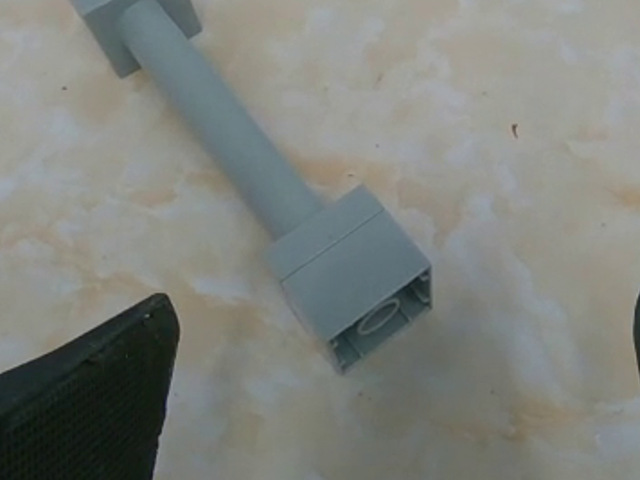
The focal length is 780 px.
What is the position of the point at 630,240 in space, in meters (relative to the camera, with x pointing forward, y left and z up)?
(0.213, -0.089, 0.000)

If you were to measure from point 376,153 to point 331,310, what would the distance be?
0.07 m

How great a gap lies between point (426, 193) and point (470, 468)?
79 mm

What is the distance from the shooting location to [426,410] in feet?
0.67

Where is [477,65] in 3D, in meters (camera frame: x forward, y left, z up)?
(0.245, -0.051, 0.056)

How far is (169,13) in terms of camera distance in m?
0.25

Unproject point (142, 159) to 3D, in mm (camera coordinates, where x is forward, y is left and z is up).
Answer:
(248, 54, 25)

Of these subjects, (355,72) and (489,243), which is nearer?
(489,243)

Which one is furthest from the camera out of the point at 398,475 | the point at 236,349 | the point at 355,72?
the point at 355,72

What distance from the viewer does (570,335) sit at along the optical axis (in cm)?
20.5

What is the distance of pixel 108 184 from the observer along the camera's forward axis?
0.24 m

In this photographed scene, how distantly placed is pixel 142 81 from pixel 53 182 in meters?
0.04

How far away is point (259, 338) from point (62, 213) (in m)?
0.07

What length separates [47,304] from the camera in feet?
0.76

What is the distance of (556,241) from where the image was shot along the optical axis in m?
0.22

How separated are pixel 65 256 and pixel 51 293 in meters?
0.01

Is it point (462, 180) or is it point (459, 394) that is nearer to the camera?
point (459, 394)

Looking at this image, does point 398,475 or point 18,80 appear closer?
point 398,475

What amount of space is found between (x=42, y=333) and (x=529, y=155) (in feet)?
0.49

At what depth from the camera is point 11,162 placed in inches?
9.98

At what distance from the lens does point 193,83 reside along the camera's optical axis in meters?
0.23

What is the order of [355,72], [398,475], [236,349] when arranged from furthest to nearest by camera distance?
[355,72] → [236,349] → [398,475]

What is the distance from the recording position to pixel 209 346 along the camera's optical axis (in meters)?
0.22
